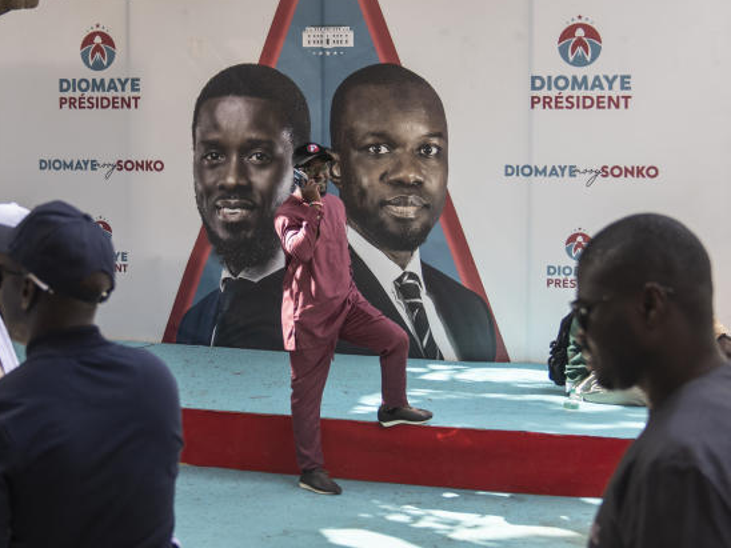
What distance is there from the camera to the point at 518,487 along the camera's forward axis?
7.44 m

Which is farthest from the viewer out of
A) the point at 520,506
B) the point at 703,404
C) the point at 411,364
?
the point at 411,364

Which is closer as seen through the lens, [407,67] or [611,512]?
[611,512]

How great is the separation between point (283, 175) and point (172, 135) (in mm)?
1108

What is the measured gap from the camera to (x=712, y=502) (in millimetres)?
1798

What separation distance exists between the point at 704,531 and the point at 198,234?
9713mm

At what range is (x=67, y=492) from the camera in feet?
7.69

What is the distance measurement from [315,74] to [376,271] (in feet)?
6.07

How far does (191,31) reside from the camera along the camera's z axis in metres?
11.3

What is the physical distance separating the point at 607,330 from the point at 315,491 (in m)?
5.47

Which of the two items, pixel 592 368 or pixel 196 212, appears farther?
pixel 196 212

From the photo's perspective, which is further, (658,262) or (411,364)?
(411,364)

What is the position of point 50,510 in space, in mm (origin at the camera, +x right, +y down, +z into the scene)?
(-603, 451, 2342)

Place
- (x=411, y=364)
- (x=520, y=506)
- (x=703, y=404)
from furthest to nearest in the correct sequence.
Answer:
1. (x=411, y=364)
2. (x=520, y=506)
3. (x=703, y=404)

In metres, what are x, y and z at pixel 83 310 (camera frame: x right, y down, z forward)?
(-0.58, 0.07, 2.53)

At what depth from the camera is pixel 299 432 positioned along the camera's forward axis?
7305 millimetres

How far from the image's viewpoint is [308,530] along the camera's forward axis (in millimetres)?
6564

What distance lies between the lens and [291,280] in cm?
732

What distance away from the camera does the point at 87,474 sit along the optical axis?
2356 millimetres

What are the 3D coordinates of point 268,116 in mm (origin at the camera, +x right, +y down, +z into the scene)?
(-872, -1416, 11159)

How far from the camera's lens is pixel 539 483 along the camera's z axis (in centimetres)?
741

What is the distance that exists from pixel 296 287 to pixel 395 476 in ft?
4.51

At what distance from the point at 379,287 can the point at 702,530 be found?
29.8ft
